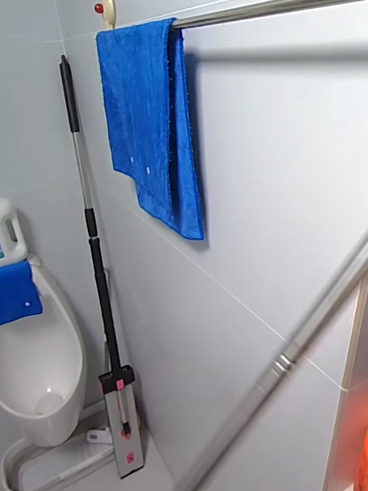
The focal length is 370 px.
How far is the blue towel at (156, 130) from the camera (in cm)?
58.1
